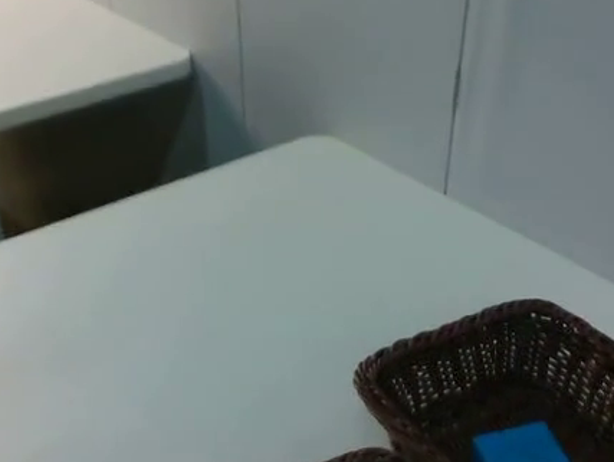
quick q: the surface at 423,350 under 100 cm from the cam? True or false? True.
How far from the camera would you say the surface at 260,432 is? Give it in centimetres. 67.4 cm.
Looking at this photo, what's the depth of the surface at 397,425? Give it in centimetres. 58.9 cm.
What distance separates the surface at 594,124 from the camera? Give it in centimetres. 81.7 cm.
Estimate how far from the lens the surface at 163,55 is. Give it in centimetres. 130.9 cm.
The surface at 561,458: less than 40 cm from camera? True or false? False.
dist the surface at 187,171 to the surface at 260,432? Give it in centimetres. 84.9 cm.
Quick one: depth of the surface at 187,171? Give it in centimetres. 146.6 cm.
